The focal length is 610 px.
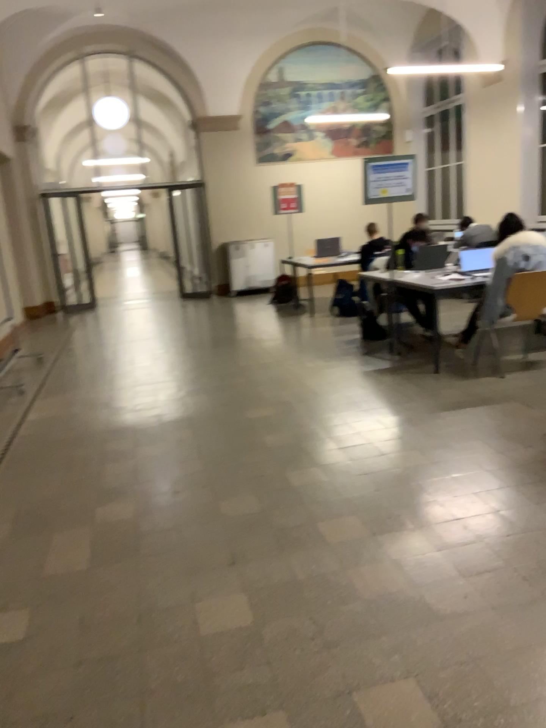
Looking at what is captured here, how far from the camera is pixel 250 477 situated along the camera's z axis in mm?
3346

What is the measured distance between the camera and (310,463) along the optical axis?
3.47 metres

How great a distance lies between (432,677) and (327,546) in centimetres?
81

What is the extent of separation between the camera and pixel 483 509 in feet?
9.07

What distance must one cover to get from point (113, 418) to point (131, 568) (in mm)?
2149

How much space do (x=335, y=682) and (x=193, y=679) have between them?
1.44 feet

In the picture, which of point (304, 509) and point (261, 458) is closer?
point (304, 509)

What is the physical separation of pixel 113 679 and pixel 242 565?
70 cm

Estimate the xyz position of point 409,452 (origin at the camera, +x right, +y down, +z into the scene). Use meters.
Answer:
(0.79, 0.55, 3.49)

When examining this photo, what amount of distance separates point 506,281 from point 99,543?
3.64 meters

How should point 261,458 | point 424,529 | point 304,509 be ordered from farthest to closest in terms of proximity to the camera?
point 261,458 > point 304,509 > point 424,529

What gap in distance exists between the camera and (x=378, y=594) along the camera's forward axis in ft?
7.29

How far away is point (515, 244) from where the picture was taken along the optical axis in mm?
4812

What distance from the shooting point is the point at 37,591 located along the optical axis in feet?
8.00

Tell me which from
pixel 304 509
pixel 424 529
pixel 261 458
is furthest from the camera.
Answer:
pixel 261 458

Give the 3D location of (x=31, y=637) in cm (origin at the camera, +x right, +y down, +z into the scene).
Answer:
(-85, 100, 216)

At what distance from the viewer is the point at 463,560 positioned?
2381 millimetres

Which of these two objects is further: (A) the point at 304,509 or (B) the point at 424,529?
(A) the point at 304,509

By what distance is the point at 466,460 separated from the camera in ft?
10.8

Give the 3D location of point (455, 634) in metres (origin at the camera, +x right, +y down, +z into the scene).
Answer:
(0.60, 0.91, 1.98)

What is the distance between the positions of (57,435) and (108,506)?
4.46 ft

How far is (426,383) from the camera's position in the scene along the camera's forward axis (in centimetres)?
475
